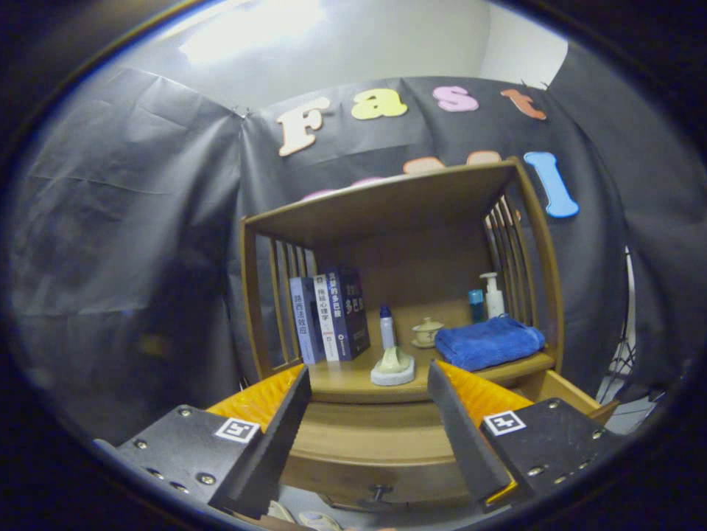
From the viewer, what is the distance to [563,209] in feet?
1.914

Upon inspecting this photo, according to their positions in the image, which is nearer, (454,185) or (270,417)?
(270,417)

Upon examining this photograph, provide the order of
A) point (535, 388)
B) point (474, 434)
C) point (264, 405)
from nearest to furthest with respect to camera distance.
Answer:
1. point (474, 434)
2. point (264, 405)
3. point (535, 388)

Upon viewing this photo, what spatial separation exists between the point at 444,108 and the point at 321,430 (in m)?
1.280

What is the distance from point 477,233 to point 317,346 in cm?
56.7

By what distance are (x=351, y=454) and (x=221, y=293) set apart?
677mm

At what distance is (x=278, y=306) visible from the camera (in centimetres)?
51.3

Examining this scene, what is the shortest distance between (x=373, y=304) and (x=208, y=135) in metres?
1.060

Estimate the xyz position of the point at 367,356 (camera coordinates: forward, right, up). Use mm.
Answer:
(543, 31, -251)

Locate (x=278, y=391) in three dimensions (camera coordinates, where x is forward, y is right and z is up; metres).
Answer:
(0.104, -0.040, -0.073)

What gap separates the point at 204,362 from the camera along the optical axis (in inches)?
22.84

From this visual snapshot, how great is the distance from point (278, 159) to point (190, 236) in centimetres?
53.5

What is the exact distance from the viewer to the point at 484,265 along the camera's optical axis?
0.615 m

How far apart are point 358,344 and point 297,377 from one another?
48.2 centimetres

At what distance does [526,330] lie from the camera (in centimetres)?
32.2

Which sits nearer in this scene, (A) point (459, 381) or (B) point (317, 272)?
(A) point (459, 381)

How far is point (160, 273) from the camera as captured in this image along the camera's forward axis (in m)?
0.510

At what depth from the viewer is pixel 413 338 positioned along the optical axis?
64.4 centimetres

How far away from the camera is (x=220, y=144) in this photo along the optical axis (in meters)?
0.825

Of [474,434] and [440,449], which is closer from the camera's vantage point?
[474,434]

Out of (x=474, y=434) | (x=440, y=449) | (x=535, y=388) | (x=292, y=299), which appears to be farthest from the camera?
(x=292, y=299)

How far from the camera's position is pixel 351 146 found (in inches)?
32.71

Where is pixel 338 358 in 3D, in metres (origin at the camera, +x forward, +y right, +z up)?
(0.539, -0.039, -0.255)
